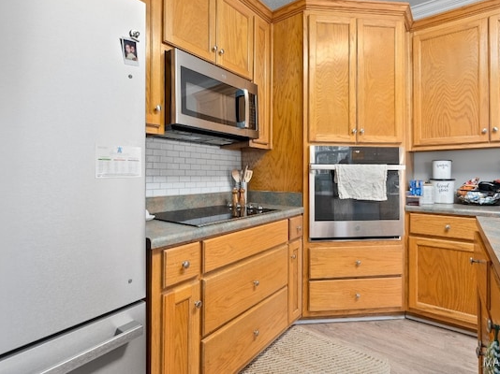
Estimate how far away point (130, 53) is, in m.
0.97
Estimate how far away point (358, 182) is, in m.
2.09
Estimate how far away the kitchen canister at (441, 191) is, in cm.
232.2
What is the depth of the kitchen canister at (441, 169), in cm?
236.5
